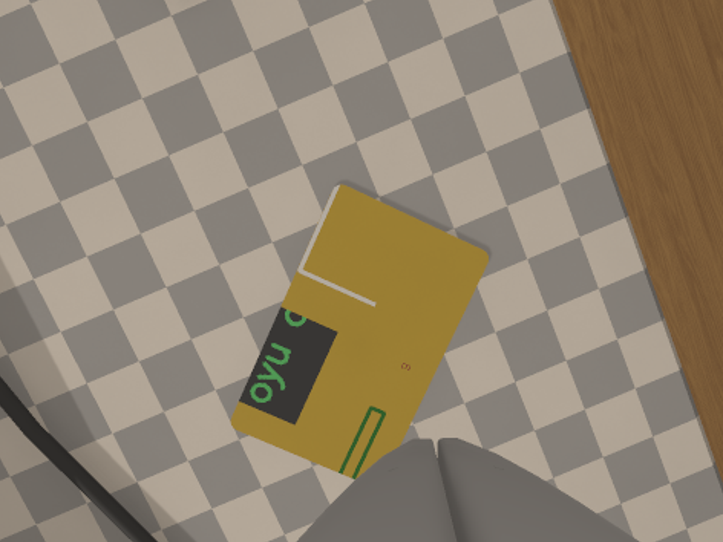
The camera depth at the card is 7.6 inches.
Measured against point [29, 195] and point [440, 60], the gripper tips sit closer to point [440, 60].
Measured against the claw, the card lies left.
The distance separating point [163, 34] from the fingertips is 5.7 inches.
